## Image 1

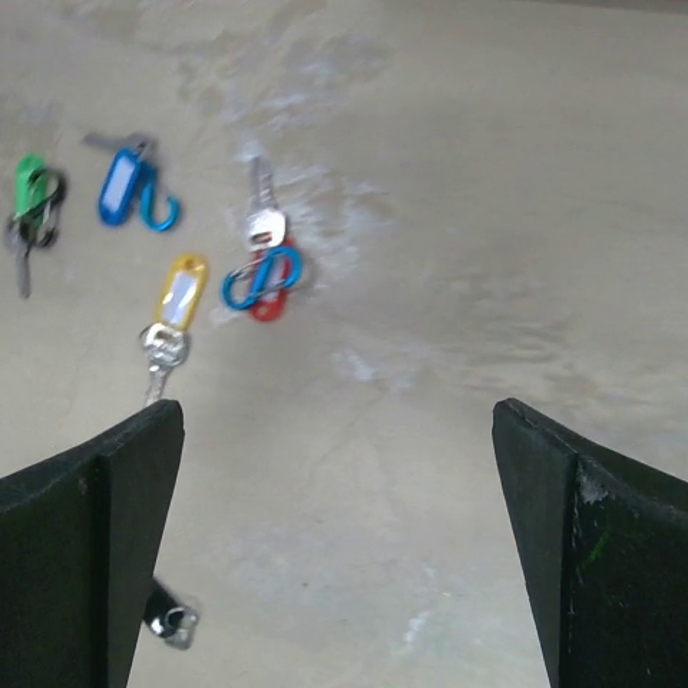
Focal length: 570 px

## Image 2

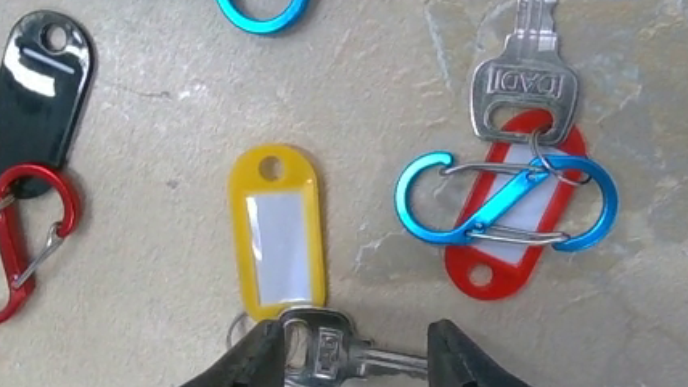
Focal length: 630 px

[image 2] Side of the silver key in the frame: right.
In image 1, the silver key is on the left.
